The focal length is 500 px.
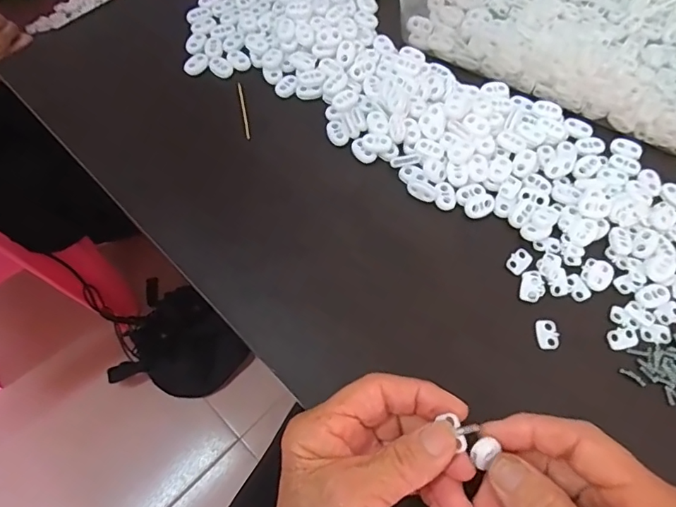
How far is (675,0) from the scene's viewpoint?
0.433m

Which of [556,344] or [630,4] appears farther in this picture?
[630,4]

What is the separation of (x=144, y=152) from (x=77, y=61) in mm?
126

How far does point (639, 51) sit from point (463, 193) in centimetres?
21.3

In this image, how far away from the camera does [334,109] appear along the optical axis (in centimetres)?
39.1

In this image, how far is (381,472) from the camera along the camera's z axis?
0.723 ft

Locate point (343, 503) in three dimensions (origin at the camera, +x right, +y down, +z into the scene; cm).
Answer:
(0.3, 10.6, 21.2)

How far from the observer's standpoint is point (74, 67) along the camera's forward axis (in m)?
0.477

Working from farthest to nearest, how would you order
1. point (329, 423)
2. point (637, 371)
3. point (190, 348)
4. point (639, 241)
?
point (190, 348)
point (639, 241)
point (637, 371)
point (329, 423)

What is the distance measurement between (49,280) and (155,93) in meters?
0.505

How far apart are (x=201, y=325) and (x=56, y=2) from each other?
59.9cm

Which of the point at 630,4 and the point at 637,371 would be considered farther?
the point at 630,4

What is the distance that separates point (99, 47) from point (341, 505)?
18.55 inches

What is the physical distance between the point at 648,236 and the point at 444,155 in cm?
15.1

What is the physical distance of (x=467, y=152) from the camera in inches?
14.26

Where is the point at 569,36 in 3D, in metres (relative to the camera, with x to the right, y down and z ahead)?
(0.191, -0.179, 0.411)

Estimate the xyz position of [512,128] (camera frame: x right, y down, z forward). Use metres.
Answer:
(0.133, -0.095, 0.380)

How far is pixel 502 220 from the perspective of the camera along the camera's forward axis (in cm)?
35.8

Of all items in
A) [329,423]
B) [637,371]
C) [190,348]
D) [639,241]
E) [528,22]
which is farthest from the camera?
[190,348]

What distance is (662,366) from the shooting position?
31.2cm

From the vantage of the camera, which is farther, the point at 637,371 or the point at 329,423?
the point at 637,371

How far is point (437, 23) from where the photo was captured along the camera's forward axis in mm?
433

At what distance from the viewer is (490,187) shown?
1.195 ft
